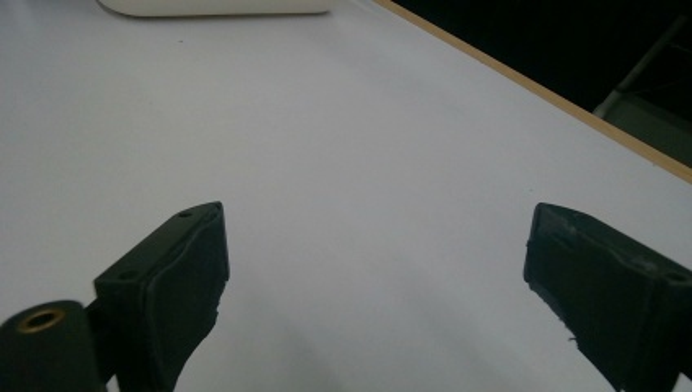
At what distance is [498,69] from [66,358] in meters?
0.514

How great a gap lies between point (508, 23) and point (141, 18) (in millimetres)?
1462

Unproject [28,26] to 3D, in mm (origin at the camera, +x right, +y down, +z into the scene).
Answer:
(-227, -121, 254)

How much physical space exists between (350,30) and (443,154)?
0.209 metres

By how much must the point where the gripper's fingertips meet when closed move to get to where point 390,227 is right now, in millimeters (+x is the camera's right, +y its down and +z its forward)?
(16, 11, 84)

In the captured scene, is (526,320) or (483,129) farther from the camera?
(483,129)

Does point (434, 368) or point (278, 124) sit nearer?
point (434, 368)

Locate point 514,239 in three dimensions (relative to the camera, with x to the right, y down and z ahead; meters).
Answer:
(0.102, 0.026, 0.213)

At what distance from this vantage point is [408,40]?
0.409 metres

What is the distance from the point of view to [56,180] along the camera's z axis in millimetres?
168

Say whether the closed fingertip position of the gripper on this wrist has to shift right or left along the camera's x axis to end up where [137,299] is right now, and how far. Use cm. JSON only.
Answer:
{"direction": "left", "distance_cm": 4.3}

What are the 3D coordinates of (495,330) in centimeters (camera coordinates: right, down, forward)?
(7.0, 6.3, 16.6)

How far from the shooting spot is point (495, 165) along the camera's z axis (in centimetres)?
26.6

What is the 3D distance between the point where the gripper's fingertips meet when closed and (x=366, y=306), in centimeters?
6.3

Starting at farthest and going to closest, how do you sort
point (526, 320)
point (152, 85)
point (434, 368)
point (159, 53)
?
point (159, 53) > point (152, 85) > point (526, 320) > point (434, 368)

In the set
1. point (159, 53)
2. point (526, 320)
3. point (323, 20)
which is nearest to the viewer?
point (526, 320)

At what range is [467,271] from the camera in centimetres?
18.7

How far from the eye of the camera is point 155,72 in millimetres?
249

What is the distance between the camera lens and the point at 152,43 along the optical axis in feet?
0.907

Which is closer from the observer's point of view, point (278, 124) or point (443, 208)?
point (443, 208)

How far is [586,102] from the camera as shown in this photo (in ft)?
4.690

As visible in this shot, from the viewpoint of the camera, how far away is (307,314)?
15.0 centimetres

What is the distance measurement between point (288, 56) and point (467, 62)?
21.2 centimetres

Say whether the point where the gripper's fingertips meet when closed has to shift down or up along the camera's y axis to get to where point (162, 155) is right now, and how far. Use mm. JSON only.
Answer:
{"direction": "up", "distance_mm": 28}

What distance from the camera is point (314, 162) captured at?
22.0 centimetres

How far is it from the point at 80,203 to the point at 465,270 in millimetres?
191

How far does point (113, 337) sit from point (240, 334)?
0.273 feet
